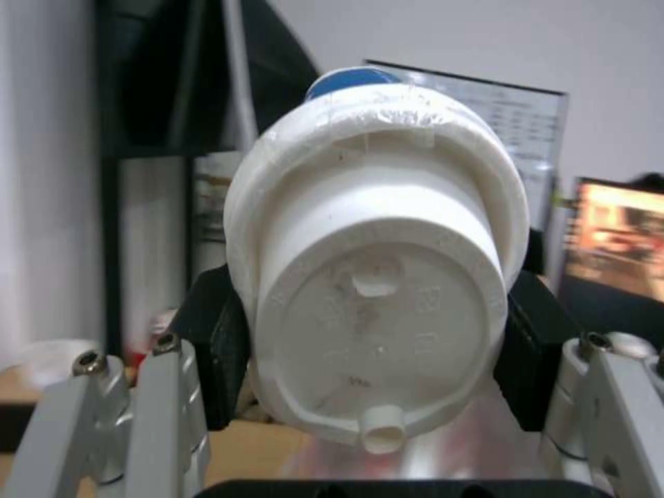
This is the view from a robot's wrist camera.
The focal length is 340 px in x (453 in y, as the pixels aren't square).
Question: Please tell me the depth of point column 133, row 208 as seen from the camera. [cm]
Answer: 81.9

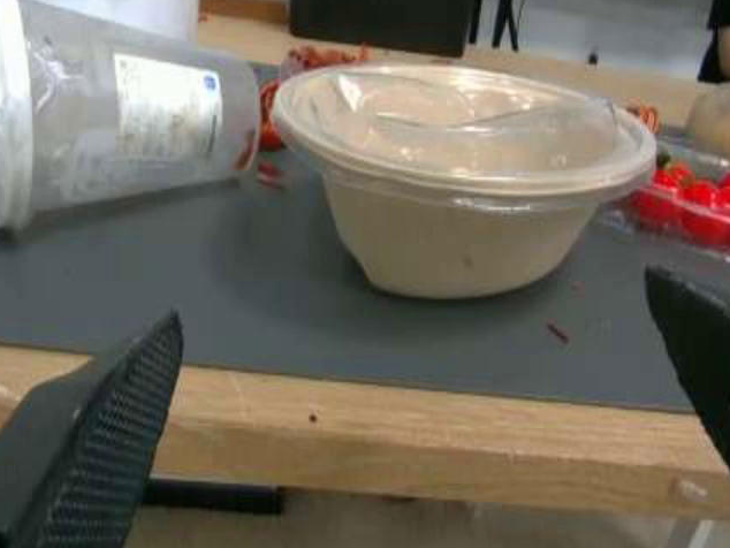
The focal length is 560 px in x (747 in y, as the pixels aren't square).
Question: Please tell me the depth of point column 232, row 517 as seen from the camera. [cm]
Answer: 114.3

